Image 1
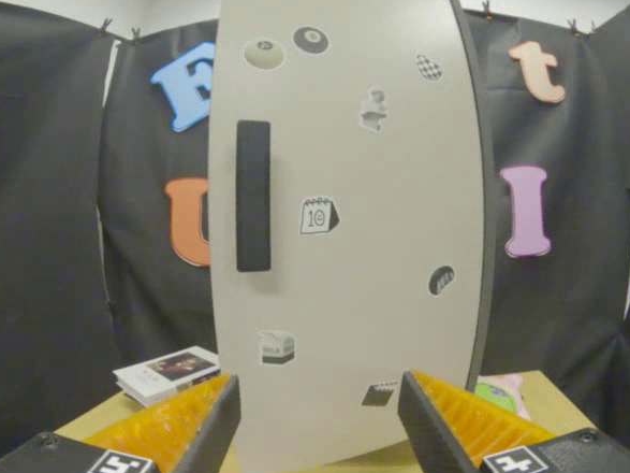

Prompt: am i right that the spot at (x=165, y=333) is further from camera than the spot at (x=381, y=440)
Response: yes

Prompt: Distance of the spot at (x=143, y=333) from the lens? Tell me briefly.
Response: About 41.2 in from the camera.

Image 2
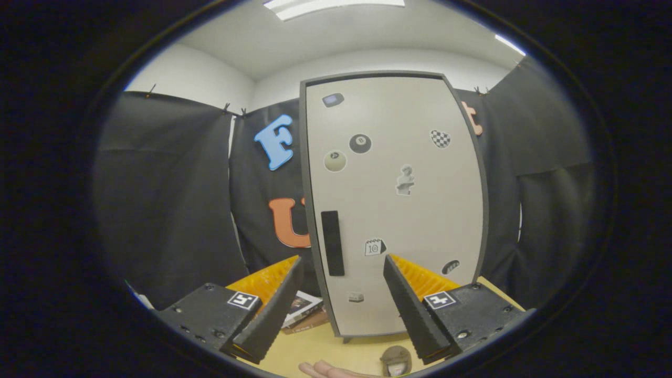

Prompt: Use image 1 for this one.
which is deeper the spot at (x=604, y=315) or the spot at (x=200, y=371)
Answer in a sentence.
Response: The spot at (x=604, y=315) is farther.

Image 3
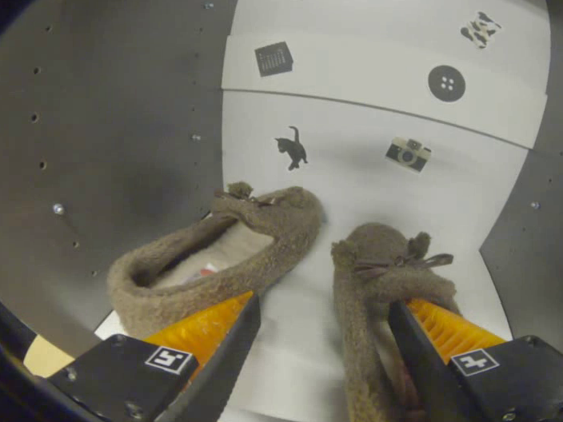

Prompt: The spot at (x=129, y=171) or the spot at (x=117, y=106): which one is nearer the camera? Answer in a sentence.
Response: The spot at (x=117, y=106) is nearer.

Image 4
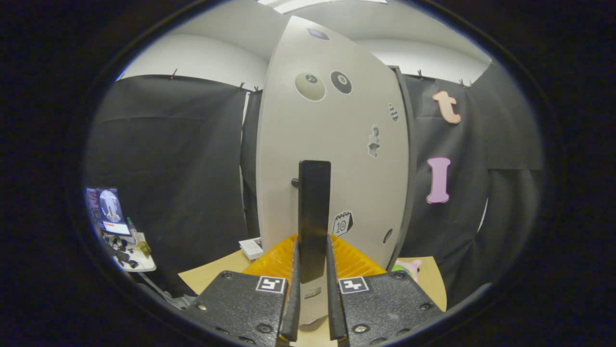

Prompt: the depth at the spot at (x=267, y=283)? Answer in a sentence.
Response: The camera is 2.4 in from the spot at (x=267, y=283).

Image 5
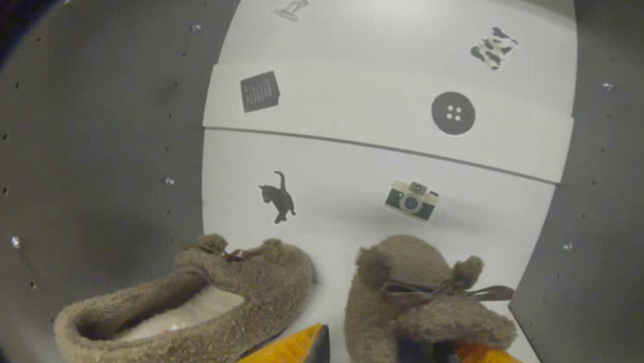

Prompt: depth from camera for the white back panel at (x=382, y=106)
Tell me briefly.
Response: Looks like 9.3 in.

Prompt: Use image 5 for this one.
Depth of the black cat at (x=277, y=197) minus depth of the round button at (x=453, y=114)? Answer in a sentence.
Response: It's 2.0 in farther away.

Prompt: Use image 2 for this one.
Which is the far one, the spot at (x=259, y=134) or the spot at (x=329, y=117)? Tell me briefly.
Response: Farther: the spot at (x=259, y=134)

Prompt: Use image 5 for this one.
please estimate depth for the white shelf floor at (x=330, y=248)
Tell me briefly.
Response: Estimated at 10.6 in.

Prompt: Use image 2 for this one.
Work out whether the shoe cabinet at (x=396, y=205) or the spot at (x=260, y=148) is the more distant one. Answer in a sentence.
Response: My answer is the spot at (x=260, y=148).

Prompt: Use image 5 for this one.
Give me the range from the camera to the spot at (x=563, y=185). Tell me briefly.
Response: Estimated at 7.7 in.

